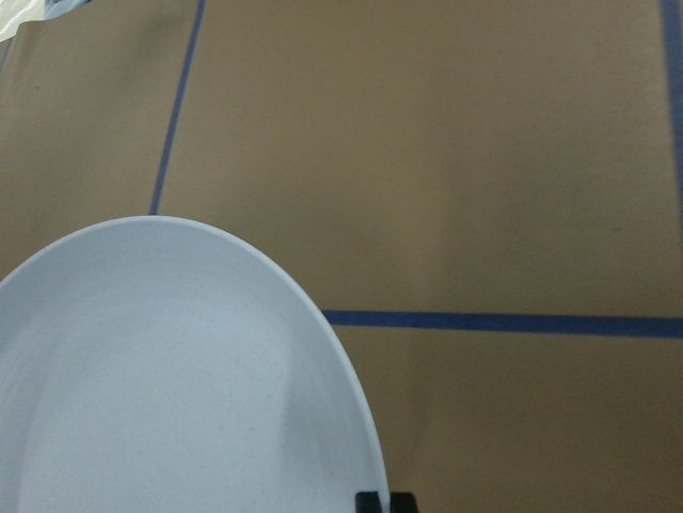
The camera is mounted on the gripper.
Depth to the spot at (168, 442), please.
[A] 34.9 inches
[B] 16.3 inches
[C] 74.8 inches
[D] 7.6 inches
D
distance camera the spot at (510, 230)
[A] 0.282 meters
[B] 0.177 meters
A
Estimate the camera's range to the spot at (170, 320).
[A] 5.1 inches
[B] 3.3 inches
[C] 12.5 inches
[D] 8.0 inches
D
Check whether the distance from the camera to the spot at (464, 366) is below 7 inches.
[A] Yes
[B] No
B
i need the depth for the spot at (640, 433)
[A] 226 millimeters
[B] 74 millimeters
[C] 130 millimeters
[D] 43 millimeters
A
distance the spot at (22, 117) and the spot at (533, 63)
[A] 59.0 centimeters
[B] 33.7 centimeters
A
